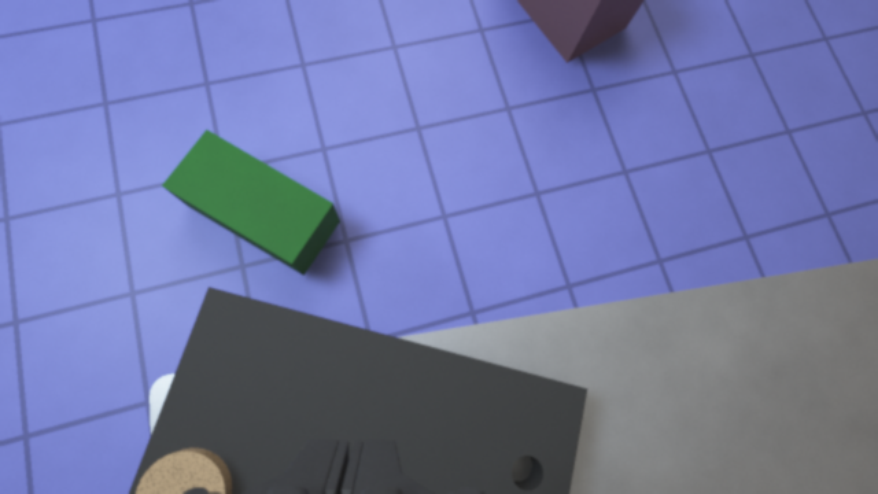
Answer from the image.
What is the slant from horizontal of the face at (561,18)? 90 deg
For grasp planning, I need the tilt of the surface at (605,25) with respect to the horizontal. 90 deg
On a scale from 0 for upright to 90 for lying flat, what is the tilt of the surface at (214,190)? 90 deg
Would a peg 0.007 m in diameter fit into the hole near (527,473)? Yes
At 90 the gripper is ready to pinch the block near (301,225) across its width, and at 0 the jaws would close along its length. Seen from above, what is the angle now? 30 deg
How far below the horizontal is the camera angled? 75 deg
